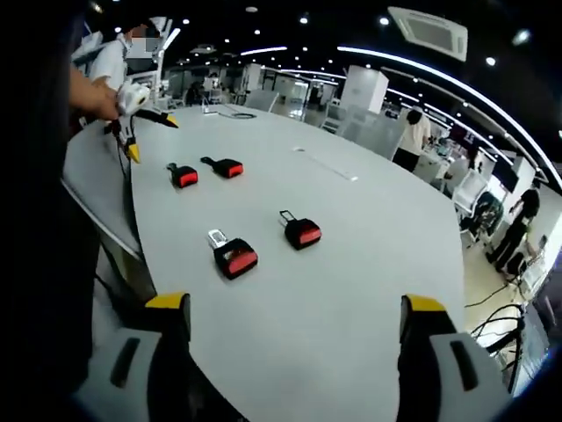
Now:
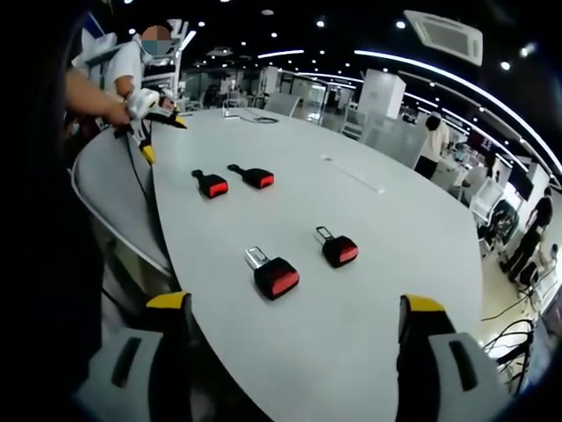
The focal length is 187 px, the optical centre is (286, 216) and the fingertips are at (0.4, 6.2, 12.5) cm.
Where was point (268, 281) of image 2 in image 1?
[226, 260]
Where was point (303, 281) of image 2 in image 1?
[262, 261]
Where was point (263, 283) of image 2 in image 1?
[222, 262]
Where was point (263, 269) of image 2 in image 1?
[223, 249]
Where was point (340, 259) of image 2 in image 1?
[301, 241]
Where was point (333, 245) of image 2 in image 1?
[294, 227]
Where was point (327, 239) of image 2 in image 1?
[289, 222]
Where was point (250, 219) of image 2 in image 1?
[217, 205]
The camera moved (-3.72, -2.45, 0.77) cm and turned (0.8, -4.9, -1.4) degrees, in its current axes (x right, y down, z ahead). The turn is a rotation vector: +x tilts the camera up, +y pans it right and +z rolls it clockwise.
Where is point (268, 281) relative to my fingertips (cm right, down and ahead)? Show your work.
Same point in image 1: (226, 260)
Lens distortion: too large to triangulate
Depth: about 22.4 cm
Right of the camera: about -2.3 cm
Down from the camera: about 8.2 cm
From the fingertips = (right, down, depth) - fingertips = (-2.3, 8.2, 22.4) - (0.4, 6.2, 12.5) = (-2.7, 2.0, 9.9) cm
Would closing now pinch that exact spot? no
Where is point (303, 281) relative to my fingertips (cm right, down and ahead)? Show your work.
Same point in image 1: (262, 261)
Lens distortion: too large to triangulate
Depth: about 26.4 cm
Right of the camera: about 2.5 cm
Down from the camera: about 9.7 cm
From the fingertips = (right, down, depth) - fingertips = (2.5, 9.7, 26.4) - (0.4, 6.2, 12.5) = (2.1, 3.5, 13.9) cm
Would closing now pinch that exact spot? no
